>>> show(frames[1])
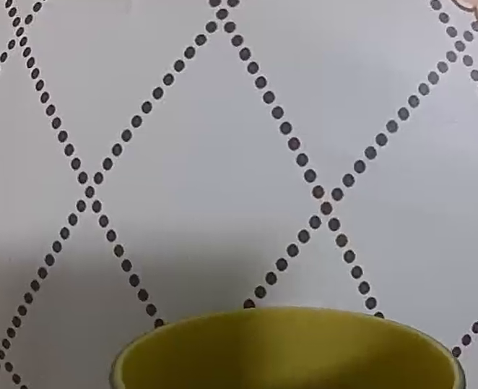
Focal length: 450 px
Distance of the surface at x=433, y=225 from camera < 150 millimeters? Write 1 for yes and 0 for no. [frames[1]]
1
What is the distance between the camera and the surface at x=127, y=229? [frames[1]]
123 millimeters
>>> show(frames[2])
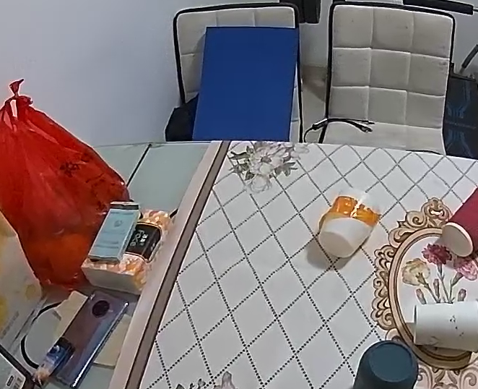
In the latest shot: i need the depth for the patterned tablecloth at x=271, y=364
539 millimeters
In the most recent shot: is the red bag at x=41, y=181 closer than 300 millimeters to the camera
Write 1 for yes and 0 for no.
0
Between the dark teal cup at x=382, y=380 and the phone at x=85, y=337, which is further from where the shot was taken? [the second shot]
the phone
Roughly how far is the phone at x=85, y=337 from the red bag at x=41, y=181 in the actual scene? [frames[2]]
244 millimeters
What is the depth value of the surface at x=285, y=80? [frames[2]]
1310 millimeters
